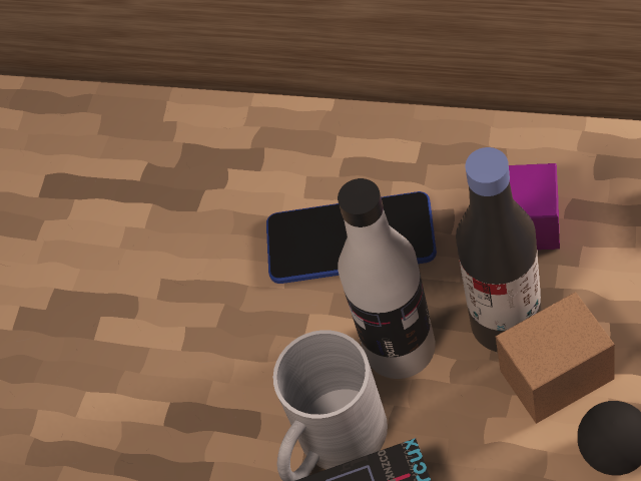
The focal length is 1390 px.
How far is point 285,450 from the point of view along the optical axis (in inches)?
40.80

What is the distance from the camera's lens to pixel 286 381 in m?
1.080

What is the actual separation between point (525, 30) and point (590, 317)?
16.58 inches

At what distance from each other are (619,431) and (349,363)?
21.7 centimetres

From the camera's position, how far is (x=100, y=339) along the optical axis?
3.992ft

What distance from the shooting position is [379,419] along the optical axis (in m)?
1.089

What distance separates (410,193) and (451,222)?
46mm

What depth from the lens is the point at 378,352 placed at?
3.646 ft

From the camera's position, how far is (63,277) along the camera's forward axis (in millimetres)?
1258

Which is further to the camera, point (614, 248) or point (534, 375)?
point (614, 248)

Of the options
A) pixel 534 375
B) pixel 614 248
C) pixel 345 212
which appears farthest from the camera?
pixel 614 248

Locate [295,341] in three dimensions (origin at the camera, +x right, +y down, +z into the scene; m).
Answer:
(-0.019, 0.077, 1.063)

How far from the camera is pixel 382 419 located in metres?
1.099

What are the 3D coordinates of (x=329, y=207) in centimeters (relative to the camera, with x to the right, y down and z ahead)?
(0.8, -2.9, 123.7)

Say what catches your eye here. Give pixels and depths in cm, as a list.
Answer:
- mug (326, 388): 114.0 cm
- box (556, 357): 106.2 cm
- ball (614, 438): 103.0 cm
- bottle (383, 286): 102.4 cm

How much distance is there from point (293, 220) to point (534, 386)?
29.1 cm

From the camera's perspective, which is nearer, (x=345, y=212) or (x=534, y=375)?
(x=345, y=212)

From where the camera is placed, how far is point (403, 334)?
3.557 ft
